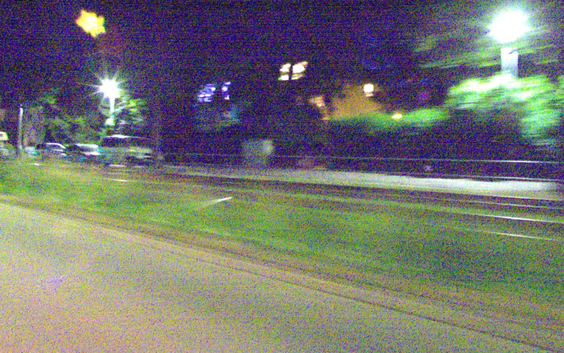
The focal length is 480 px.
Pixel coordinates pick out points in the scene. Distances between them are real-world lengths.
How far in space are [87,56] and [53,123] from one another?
7.15 metres

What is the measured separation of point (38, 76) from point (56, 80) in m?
8.61

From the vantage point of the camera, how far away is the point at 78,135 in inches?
1902

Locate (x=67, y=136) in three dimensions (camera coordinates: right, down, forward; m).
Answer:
(-22.22, -3.79, 46.11)

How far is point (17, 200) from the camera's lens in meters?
11.7

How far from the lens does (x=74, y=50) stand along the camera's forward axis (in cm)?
4616

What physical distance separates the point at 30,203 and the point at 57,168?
2189 cm

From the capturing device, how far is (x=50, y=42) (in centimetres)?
3961

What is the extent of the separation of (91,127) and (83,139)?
7.17ft

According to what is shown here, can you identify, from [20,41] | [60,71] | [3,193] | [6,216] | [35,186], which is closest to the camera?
[6,216]

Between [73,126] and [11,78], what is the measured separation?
8056 mm

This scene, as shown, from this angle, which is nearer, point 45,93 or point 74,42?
point 45,93

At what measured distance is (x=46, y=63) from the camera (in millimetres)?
38945

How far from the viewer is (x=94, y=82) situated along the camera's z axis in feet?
157

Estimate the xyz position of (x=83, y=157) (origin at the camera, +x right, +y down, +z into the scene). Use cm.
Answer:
(-1395, -125, 3134)

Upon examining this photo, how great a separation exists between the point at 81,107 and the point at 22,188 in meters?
38.9

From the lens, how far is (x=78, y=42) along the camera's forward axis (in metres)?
47.0

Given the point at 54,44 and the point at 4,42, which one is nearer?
the point at 4,42

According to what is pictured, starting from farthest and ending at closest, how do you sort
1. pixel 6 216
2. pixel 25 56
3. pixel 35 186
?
1. pixel 25 56
2. pixel 35 186
3. pixel 6 216

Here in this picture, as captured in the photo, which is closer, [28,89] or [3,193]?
[3,193]

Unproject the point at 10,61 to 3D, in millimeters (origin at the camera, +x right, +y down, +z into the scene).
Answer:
(-21627, -8406, 35607)

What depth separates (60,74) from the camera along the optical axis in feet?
154

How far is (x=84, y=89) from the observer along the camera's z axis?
47.5m
